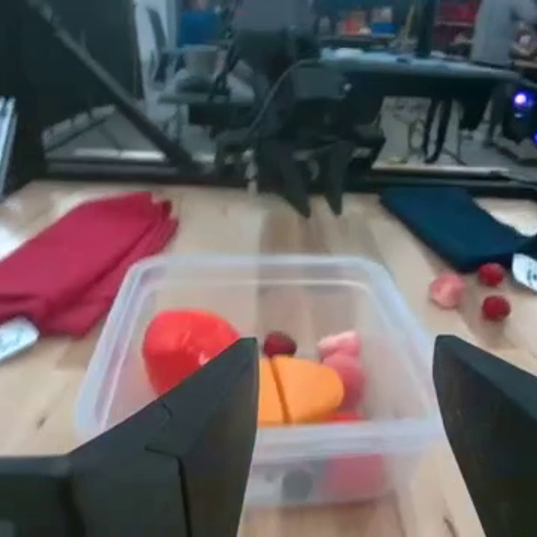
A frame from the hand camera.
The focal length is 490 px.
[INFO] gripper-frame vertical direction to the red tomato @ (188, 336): Down
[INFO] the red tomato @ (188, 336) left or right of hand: Left
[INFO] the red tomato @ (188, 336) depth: 27 cm
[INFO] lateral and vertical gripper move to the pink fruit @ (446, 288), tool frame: 12 cm right / 11 cm down
